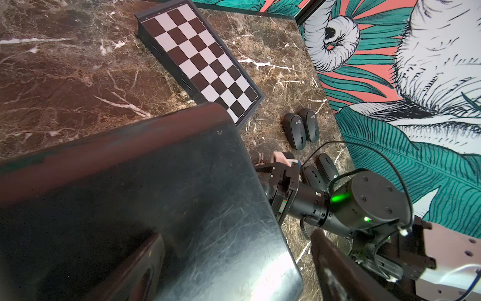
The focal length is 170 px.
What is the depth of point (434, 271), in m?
0.19
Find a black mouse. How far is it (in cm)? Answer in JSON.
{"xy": [293, 122], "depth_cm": 42.7}
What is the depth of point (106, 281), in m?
0.06
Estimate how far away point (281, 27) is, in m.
0.55
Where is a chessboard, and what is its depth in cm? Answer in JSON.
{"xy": [206, 67], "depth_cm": 32.3}
